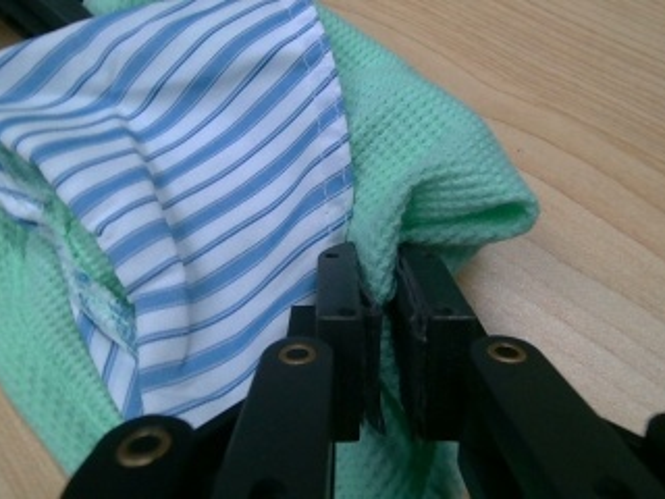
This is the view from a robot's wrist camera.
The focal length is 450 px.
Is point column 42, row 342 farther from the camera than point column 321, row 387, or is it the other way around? Point column 42, row 342.
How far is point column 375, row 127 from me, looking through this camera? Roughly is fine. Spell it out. Ten centimetres.
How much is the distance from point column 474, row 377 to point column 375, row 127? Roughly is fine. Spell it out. Six centimetres.
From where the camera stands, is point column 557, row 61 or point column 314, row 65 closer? Point column 314, row 65.
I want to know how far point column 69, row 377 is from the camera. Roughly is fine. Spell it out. Nine centimetres.
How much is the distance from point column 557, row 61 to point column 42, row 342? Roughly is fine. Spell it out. Seventeen centimetres.
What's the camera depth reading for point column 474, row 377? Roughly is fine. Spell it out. Seven centimetres.
